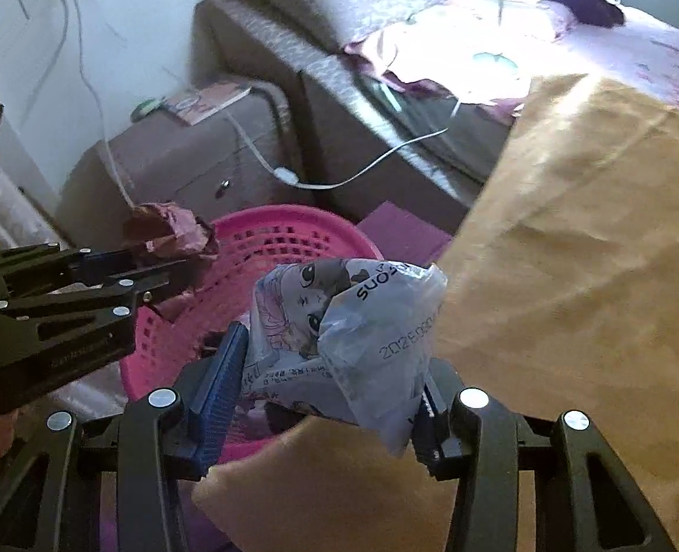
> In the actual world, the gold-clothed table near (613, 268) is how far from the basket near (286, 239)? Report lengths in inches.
I'd say 10.0 inches.
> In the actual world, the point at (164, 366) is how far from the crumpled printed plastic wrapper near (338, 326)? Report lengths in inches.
I'd say 9.6 inches.
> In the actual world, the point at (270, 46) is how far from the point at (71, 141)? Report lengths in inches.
I'd say 24.3 inches.
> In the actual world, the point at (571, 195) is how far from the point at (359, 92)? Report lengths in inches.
I'd say 25.8 inches.
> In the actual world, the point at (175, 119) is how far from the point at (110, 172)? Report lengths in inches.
I'd say 8.9 inches.
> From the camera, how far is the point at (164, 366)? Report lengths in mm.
Looks like 271 millimetres.
